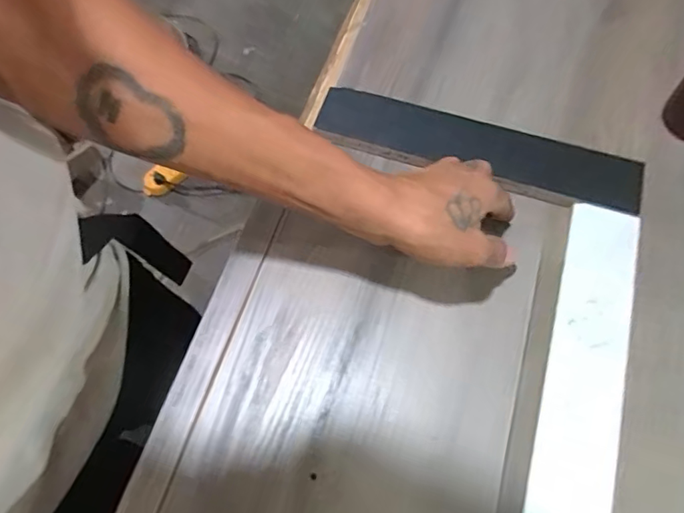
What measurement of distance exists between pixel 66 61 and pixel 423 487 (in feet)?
1.072

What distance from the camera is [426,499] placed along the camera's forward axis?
0.349 meters

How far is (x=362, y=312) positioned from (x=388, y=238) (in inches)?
3.92

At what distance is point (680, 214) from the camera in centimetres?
46.2

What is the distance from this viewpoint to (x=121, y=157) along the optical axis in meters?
1.355

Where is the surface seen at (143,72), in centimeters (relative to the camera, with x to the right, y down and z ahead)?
(-10.8, -10.0, 27.9)

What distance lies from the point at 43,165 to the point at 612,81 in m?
0.499

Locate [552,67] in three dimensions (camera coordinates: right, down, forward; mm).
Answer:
(212, -193, 526)

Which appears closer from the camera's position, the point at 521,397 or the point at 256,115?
the point at 256,115

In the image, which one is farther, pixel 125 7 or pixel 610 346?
pixel 610 346

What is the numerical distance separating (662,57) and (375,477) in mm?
438

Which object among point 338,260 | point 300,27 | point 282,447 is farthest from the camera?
point 300,27

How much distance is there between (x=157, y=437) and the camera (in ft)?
1.250

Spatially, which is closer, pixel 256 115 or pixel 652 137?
pixel 256 115

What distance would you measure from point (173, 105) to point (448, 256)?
18.4 centimetres

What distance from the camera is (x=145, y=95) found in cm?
28.0

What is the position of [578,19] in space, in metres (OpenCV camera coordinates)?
(0.234, -0.237, 0.514)

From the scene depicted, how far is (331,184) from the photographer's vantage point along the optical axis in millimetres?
312

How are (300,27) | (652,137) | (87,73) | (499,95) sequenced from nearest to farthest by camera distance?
(87,73)
(652,137)
(499,95)
(300,27)

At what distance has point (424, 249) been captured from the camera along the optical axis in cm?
32.6

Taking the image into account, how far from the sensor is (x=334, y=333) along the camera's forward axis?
0.406 meters

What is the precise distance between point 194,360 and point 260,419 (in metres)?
0.068

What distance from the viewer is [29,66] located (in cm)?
26.8
